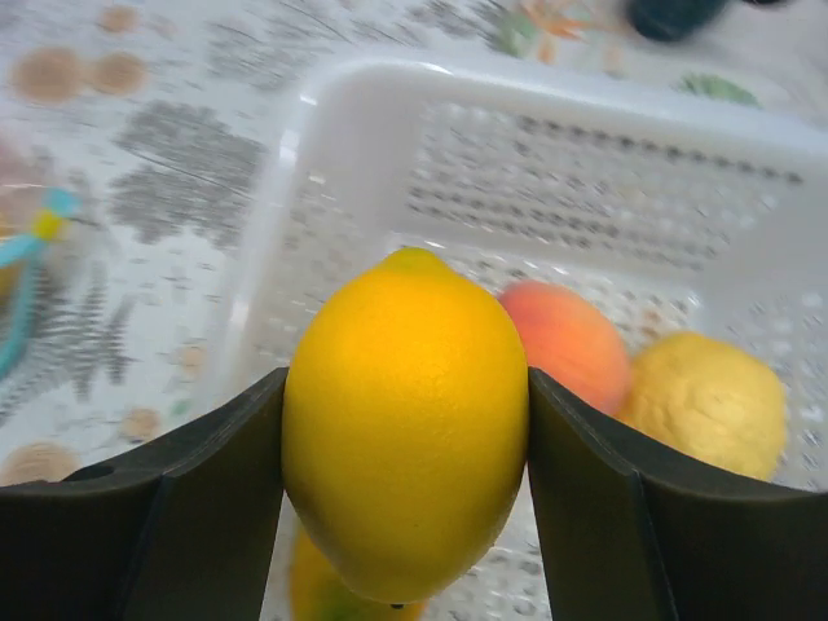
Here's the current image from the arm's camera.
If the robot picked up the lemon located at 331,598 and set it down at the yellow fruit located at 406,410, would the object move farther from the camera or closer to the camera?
closer
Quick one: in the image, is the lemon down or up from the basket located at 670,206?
down
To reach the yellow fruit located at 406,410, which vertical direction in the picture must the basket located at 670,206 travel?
down
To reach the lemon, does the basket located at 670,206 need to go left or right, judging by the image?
left
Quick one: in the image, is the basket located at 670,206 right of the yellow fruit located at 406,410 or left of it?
right
